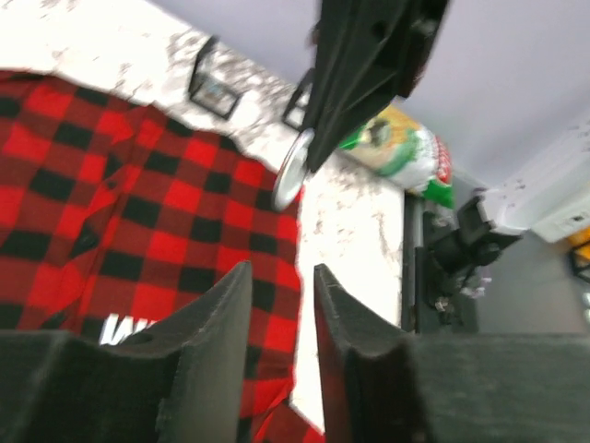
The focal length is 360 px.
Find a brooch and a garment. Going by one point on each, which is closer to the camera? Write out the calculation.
Brooch: pixel (293, 171), depth: about 20.0 cm
Garment: pixel (138, 212), depth: about 42.0 cm
Compare the depths: 20.0 < 42.0
Answer: brooch
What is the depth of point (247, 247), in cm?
45.7
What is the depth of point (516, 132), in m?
0.752
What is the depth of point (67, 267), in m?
0.348
